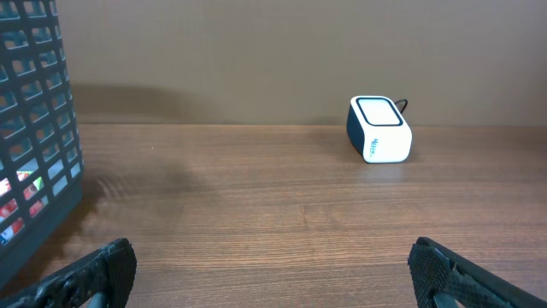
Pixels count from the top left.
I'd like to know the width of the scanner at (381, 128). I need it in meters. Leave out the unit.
0.116

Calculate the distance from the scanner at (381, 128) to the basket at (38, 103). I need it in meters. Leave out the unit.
0.468

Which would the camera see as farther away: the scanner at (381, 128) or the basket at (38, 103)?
scanner

